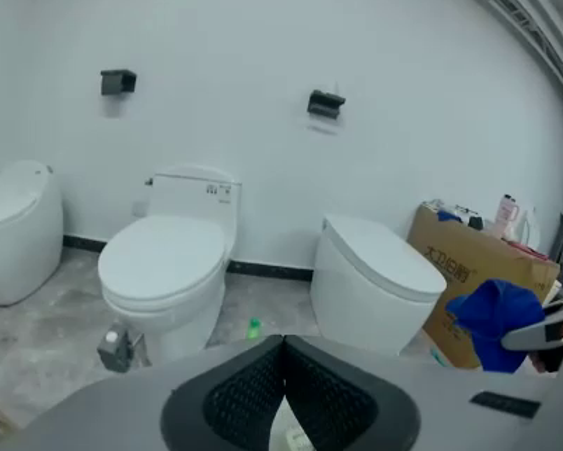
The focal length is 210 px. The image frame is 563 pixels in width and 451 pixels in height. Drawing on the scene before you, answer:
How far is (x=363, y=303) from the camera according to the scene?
2.243 ft

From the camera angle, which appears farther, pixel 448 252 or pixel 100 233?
pixel 100 233

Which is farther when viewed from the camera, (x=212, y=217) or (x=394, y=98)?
(x=394, y=98)

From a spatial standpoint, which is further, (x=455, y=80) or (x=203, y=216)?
(x=455, y=80)

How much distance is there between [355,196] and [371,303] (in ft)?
2.493

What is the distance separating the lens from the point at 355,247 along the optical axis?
777 mm

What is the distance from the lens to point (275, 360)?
0.094 metres

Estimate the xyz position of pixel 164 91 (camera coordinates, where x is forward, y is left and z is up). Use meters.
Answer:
(0.953, 0.625, 0.724)

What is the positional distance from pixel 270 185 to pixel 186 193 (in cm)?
48.7

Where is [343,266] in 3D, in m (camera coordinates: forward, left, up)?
(0.816, -0.250, -0.165)

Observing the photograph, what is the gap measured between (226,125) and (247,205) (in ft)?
1.489

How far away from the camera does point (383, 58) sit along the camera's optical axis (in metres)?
0.990

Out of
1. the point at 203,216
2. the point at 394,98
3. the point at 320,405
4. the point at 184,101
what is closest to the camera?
the point at 320,405

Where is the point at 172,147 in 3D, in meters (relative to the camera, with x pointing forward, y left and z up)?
(1.058, 0.594, 0.431)

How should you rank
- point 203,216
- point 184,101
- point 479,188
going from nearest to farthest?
point 203,216 < point 184,101 < point 479,188

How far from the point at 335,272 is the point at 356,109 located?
90.6 centimetres

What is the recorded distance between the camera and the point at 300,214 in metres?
1.256

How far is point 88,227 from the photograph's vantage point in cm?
113.1

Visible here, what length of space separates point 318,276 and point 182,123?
1110 millimetres

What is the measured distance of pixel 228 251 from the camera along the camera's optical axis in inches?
30.52

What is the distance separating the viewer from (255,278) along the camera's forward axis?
1.328 meters

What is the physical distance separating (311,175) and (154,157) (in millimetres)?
894

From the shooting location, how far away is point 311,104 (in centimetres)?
102.8
